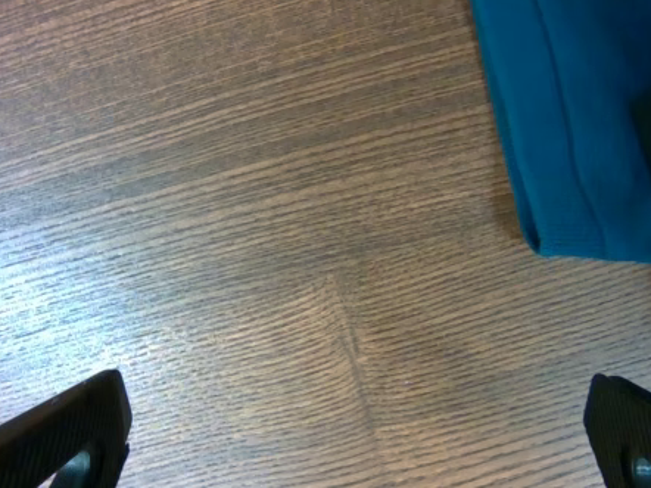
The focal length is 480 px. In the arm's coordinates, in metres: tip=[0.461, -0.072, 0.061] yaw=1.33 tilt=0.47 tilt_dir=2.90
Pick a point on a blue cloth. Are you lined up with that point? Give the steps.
Blue cloth: pixel (567, 9)
Where the gripper would land: (368, 330)
Offset right in the image ≈ 0.065 m
Offset up in the image ≈ 0.108 m
Image right, in the arm's axes = (cos(yaw), sin(yaw)) = (cos(1.33), sin(1.33)) = (0.238, 0.971)
Image up, in the arm's axes = (-sin(yaw), cos(yaw)) = (-0.971, 0.238)
Move = offset right · image right + offset up · image up = 0.065 · (0.238, 0.971) + 0.108 · (-0.971, 0.238) = (-0.089, 0.089) m
New position = tip + move = (0.461, -0.072) + (-0.089, 0.089) = (0.372, 0.017) m
Length of the move = √((-0.089)² + 0.089²) = 0.126 m
Lined up (within 0.02 m)? 0.126 ≥ 0.02, so no
